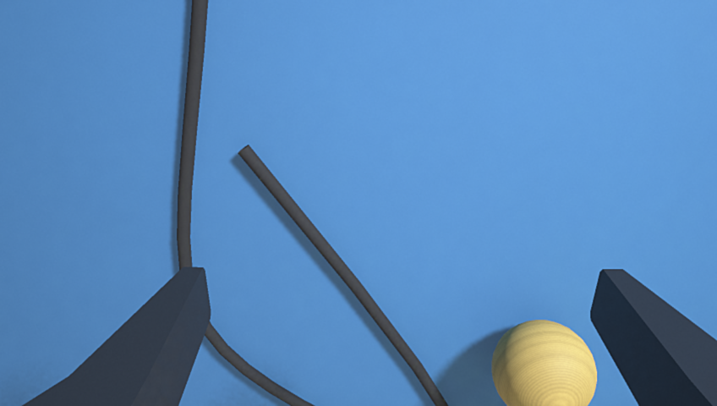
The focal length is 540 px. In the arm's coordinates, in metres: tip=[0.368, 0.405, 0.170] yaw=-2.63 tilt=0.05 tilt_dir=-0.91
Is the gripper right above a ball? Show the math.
Ball: pixel (543, 366)
Where the gripper would land: (385, 152)
Offset right in the image: about 0.062 m
Offset up in the image: about -0.077 m
Image right, in the arm's axes = (cos(yaw), sin(yaw)) = (cos(-2.63), sin(-2.63)) = (-0.872, -0.490)
Image up, in the arm's axes = (-sin(yaw), cos(yaw)) = (0.490, -0.872)
Move = offset right * image right + offset up * image up = 0.062 * (-0.872, -0.490) + (-0.077) * (0.490, -0.872) = (-0.092, 0.037) m
New position = tip + move = (0.368, 0.405) + (-0.092, 0.037) = (0.276, 0.442) m
Length of the move = sqrt((-0.092)^2 + 0.037^2) = 0.099 m
Lined up (within 0.02 m)? 0.099 >= 0.02, so no
